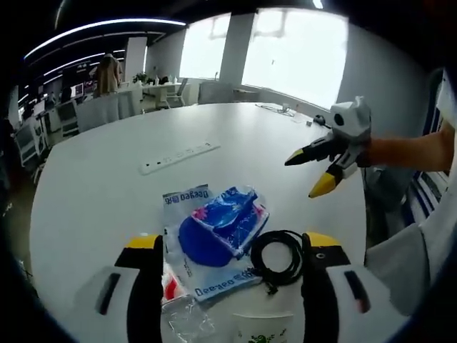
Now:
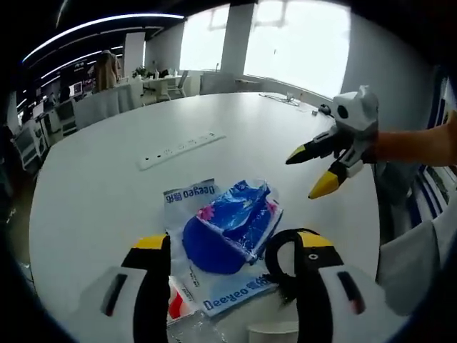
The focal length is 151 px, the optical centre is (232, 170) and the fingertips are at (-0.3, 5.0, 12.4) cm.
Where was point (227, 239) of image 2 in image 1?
[217, 235]
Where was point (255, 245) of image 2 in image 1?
[241, 242]
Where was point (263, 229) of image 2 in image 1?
[249, 230]
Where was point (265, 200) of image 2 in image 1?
[252, 204]
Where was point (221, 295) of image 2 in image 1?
[210, 284]
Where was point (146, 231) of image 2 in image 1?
[146, 228]
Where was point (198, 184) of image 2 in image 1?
[194, 189]
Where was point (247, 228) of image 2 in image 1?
[235, 227]
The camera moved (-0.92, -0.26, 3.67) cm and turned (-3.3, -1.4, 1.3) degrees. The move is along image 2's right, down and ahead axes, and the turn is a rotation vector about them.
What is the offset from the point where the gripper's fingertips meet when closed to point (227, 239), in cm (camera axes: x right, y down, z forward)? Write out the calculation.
Same point in image 1: (217, 235)
Lens distortion: small
Corrected for the turn = (217, 235) rotated by (3.3, 1.4, -1.3) degrees = (222, 225)
Disparity in y = 225 - 239 = -14 px
Pixels from centre = 225 - 170 = 55 px
Depth = (focal length · move down - pixels from centre · move ahead) / disparity = (151 · (-0.26) - 55 · 3.67) / (-14) = (-39.26 - 201.85) / (-14) = -241.11 / (-14) = 17.2 cm
Right of the camera ≈ -0.7 cm
Down from the camera ≈ 8.5 cm
Offset = (right, down, depth) - fingertips = (-0.7, 8.5, 17.2) - (-0.3, 5.0, 12.4) = (-0.4, 3.5, 4.8) cm
If I closed now, would that point be between the fingertips? no
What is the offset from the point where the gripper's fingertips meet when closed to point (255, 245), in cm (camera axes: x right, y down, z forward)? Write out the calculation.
Same point in image 1: (241, 242)
Lens distortion: small
Corrected for the turn = (241, 242) rotated by (3.3, 1.4, -1.3) degrees = (246, 231)
Disparity in y = 231 - 245 = -14 px
Pixels from centre = 231 - 170 = 61 px
Depth = (focal length · move down - pixels from centre · move ahead) / disparity = (151 · (-0.26) - 61 · 3.67) / (-14) = (-39.26 - 223.87) / (-14) = -263.13 / (-14) = 18.8 cm
Right of the camera ≈ 3.1 cm
Down from the camera ≈ 10.4 cm
Offset = (right, down, depth) - fingertips = (3.1, 10.4, 18.8) - (-0.3, 5.0, 12.4) = (3.4, 5.4, 6.4) cm
If I closed now, would that point be between the fingertips? no
